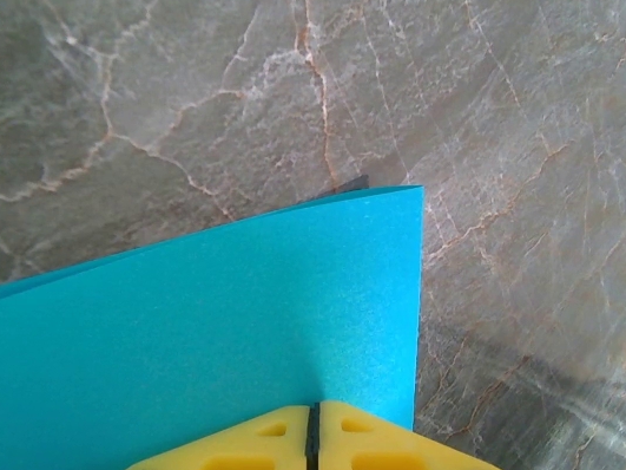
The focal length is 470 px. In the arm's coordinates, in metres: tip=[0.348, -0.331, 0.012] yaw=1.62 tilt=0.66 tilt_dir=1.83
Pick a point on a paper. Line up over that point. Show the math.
Paper: at (191, 322)
Where the gripper would land: (309, 423)
Error right in the image: about -0.022 m
Error up in the image: about 0.031 m
Image right, in the arm's axes = (cos(yaw), sin(yaw)) = (cos(1.62), sin(1.62)) = (-0.049, 0.999)
Image up, in the arm's axes = (-sin(yaw), cos(yaw)) = (-0.999, -0.049)
Move = error right * image right + error up * image up = -0.022 * (-0.049, 0.999) + 0.031 * (-0.999, -0.049) = (-0.030, -0.023) m
New position = tip + move = (0.348, -0.331) + (-0.030, -0.023) = (0.318, -0.354) m
Length of the move = sqrt((-0.030)^2 + (-0.023)^2) = 0.038 m
Lined up to begin with (within 0.02 m)? 0.038 >= 0.02, so no
